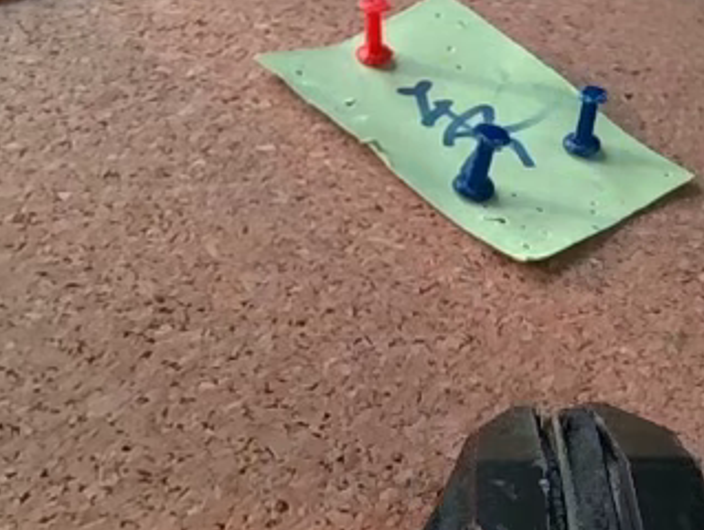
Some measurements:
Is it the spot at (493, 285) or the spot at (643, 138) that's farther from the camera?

the spot at (643, 138)

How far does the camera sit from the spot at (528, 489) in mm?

75 mm or so.

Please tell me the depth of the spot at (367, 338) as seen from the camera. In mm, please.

Approximately 126 mm.

